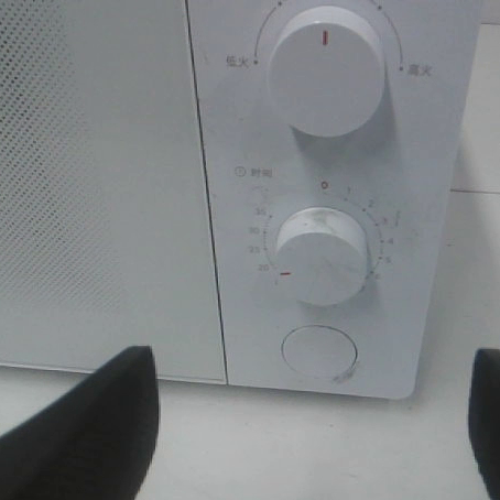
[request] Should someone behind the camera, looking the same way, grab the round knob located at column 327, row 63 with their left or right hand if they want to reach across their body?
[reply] left
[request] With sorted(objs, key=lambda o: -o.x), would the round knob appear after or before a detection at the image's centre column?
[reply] before
